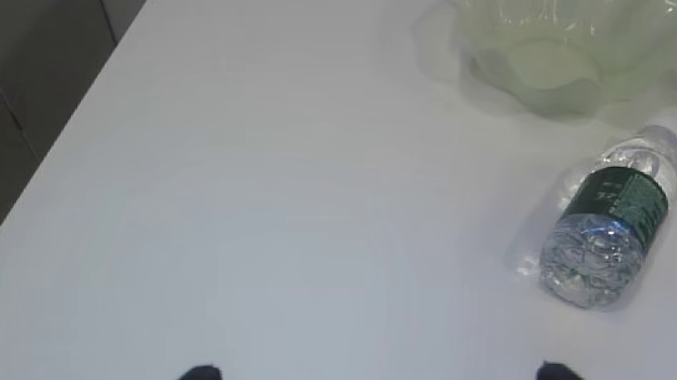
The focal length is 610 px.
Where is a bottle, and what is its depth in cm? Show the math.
Position in the image: (596, 248)
Opposite edges: (578, 190), (653, 237)
Span in pixels = √((653 − 578)² + (237 − 190)²) = 89 px
Physical span ≈ 5.5 cm
Depth = focal length × physical span / span in pixels = 610 × 5.5 / 89 = 37.7 cm
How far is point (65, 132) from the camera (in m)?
0.491
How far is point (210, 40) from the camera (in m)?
0.580
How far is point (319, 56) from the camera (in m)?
0.573
